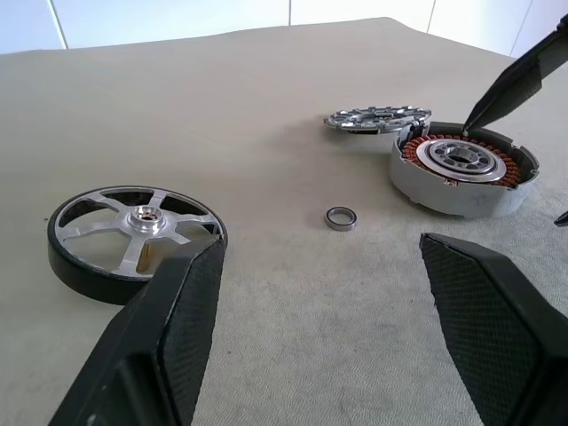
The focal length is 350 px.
depth offset the surface at (340, 13) relative to the surface at (311, 358) (inches) = 26.3
the lid at pixel (374, 120) camera range (inches) = 12.2
the surface at (253, 255) / the spoked rotor at pixel (134, 232) distance (inches) = 2.6
nearer the camera, the surface at (329, 410) or the surface at (253, 255) = surface at (329, 410)
far object the spoked rotor at pixel (134, 232) vs the surface at (549, 255) = surface at (549, 255)
